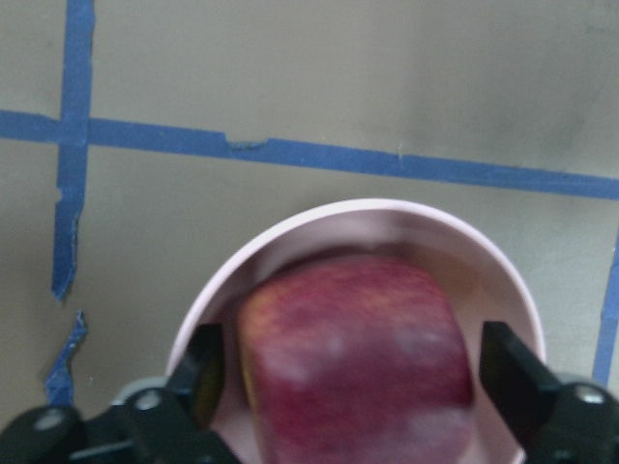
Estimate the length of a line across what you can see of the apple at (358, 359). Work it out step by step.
True span ≈ 7.0 cm
Opposite edges: (241, 359), (467, 359)
Apparent span = 467 - 241 = 226 px
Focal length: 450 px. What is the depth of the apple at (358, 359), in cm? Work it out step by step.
Depth = focal length · true span / apparent span = 450 · 7.0 / 226 = 13.9 cm
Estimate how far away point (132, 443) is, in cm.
8.7
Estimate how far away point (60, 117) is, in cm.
16.3
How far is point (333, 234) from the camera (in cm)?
17.5
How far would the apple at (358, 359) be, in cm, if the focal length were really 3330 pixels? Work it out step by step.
Depth = focal length · true span / apparent span = 3330 · 7.0 / 226 = 103.1 cm
